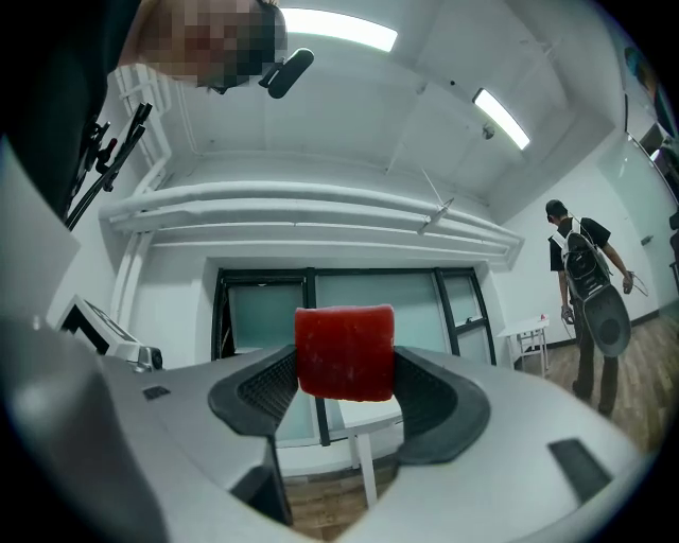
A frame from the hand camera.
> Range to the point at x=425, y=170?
2.06 m
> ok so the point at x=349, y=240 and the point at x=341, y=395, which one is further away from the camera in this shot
the point at x=349, y=240
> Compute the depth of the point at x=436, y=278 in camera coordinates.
1.95 m
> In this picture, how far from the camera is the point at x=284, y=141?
1.54 m
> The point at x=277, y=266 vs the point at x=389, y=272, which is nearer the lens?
the point at x=277, y=266
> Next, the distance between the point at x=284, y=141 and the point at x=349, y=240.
1.45 m
